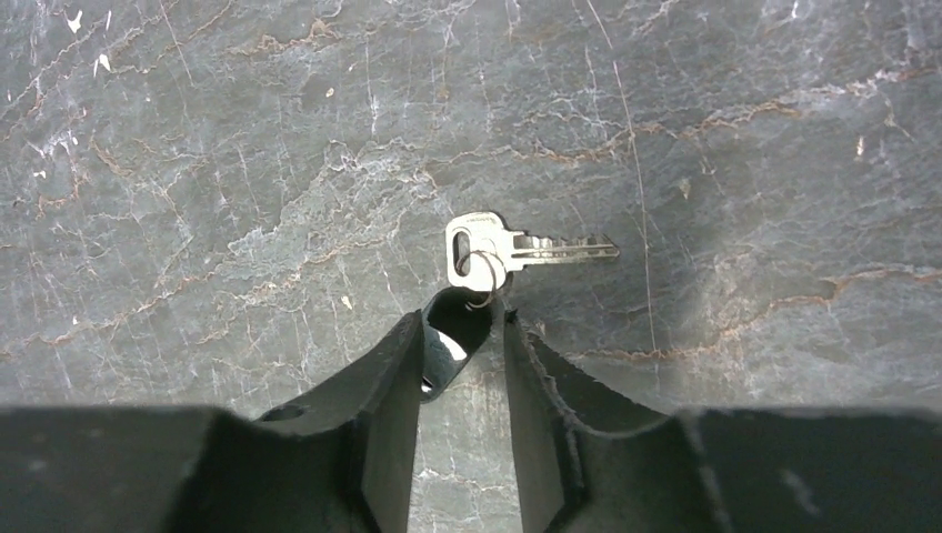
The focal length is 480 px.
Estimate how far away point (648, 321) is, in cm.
13.8
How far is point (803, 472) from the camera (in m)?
0.030
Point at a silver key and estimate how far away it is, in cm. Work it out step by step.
Pixel: (492, 250)
Edge pixels: (448, 252), (618, 252)
Span in the image = 618 - 448 = 170 px
Physical span ≈ 5.3 cm
Depth = focal length × physical span / span in the image = 480 × 5.3 / 170 = 15.0 cm
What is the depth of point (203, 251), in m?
0.200
